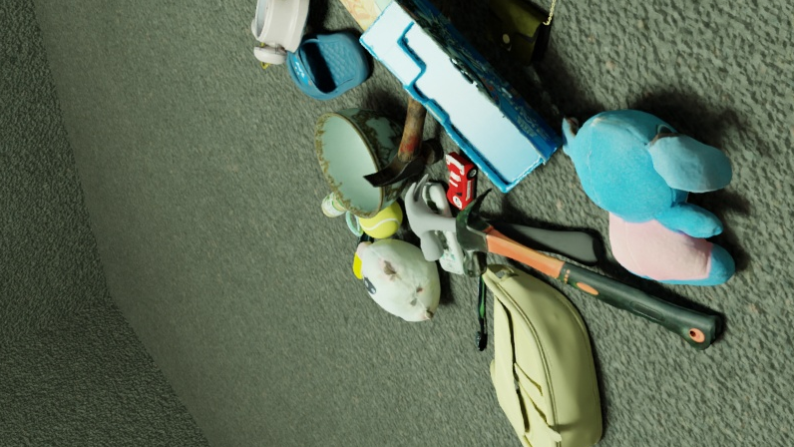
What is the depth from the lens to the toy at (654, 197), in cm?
87.7
